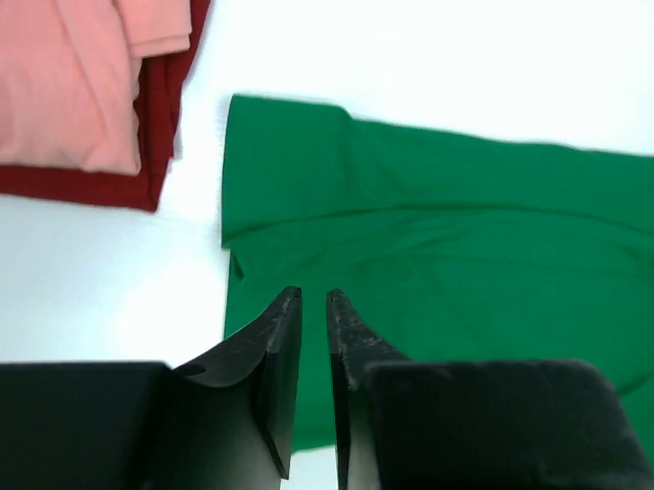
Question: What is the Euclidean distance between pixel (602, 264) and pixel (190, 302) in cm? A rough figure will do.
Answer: 34 cm

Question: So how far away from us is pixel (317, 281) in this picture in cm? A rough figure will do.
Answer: 31 cm

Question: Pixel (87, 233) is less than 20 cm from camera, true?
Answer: no

